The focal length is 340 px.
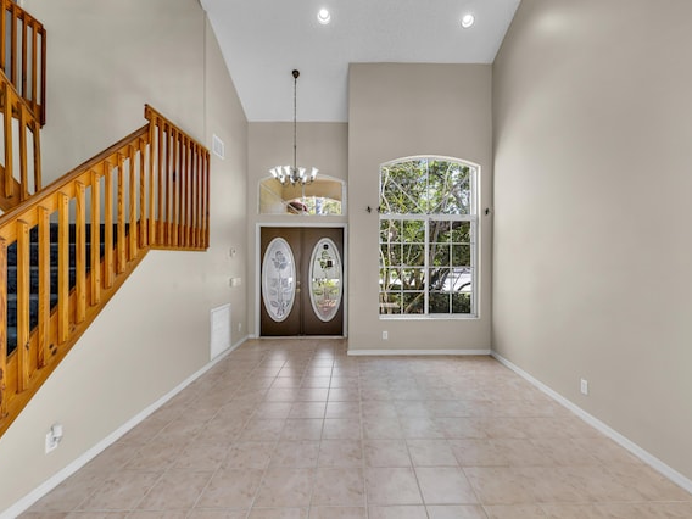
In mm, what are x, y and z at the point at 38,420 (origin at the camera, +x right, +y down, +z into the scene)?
(-1760, 925, 2040)

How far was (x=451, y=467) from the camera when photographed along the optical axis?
2.30 meters

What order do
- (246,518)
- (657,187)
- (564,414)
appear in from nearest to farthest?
(246,518)
(657,187)
(564,414)

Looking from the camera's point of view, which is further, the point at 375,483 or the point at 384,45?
the point at 384,45

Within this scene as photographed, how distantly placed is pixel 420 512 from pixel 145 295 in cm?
267

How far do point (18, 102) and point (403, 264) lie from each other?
14.5 feet

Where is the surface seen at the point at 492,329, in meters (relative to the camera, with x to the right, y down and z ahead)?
(2.14, 1.02, 4.94)

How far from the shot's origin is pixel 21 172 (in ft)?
9.07

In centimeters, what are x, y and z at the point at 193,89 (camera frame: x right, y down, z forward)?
(-188, -210, 432)

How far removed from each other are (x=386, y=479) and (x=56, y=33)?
4.64m

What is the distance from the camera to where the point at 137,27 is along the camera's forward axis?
12.2 ft

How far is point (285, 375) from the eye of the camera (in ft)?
13.8

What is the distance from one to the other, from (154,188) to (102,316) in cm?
141

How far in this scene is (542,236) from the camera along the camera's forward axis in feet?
11.9

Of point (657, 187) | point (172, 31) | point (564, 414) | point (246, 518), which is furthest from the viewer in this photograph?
point (172, 31)

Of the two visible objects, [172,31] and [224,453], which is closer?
[224,453]

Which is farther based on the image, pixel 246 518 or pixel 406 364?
pixel 406 364

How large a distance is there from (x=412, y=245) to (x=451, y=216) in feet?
2.42

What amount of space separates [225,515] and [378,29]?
17.3 feet

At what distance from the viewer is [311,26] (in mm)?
4530

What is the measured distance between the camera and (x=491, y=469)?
227 centimetres

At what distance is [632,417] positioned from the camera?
2450 millimetres

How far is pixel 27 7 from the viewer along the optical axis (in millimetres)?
3057
